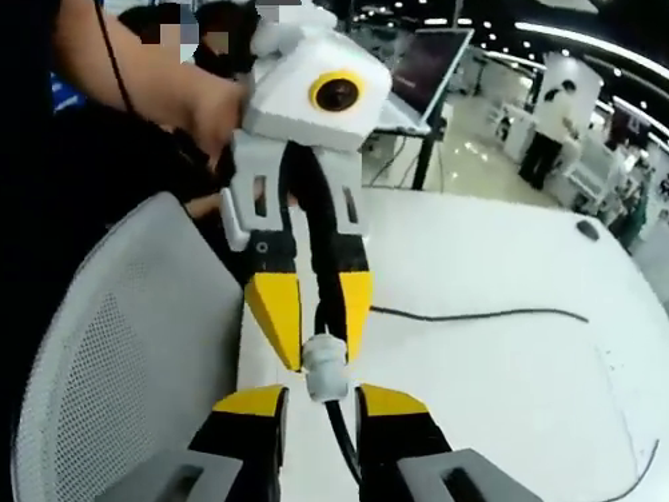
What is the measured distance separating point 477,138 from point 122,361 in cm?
472.4

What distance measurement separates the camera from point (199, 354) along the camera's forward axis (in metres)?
0.264

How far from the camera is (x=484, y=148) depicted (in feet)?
11.581

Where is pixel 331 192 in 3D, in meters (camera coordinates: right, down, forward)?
(-0.001, -0.034, 0.162)

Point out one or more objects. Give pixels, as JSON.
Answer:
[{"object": "cable", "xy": [339, 433]}]

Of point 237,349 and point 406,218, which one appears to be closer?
point 237,349

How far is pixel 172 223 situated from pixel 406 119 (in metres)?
0.508

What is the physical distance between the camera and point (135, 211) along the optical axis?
0.224 metres

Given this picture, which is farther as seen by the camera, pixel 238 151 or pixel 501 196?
pixel 501 196

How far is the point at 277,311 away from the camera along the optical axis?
0.126m

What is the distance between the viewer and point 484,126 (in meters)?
3.803

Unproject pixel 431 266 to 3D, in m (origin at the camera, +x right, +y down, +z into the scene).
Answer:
(0.156, 0.024, 0.435)

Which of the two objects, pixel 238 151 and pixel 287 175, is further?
pixel 287 175

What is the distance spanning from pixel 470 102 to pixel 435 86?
4954 millimetres

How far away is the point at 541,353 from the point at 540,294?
0.440ft

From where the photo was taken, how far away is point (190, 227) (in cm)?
29.2

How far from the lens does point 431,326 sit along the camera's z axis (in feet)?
1.140

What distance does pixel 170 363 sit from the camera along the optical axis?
223 millimetres
